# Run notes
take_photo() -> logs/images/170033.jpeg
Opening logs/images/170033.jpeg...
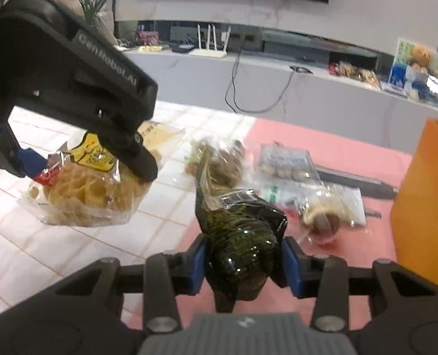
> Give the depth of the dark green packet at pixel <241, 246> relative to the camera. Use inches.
4.7 inches
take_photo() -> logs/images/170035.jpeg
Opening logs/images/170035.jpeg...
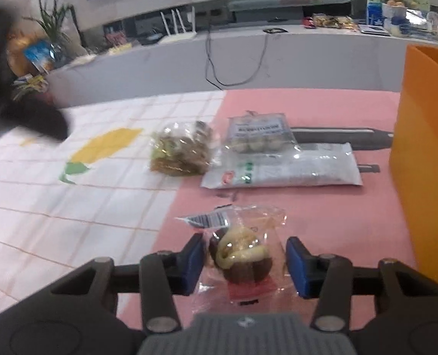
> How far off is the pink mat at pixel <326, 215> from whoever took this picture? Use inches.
8.0 inches
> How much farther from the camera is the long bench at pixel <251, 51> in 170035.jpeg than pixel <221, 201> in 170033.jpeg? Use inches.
46.8 inches
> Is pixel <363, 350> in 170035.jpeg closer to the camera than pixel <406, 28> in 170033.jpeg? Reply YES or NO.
YES
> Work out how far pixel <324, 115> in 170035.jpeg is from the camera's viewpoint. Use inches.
12.7 inches
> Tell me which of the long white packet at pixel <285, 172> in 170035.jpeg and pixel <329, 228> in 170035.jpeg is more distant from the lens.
the long white packet at pixel <285, 172> in 170035.jpeg
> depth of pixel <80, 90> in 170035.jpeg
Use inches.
66.9 inches
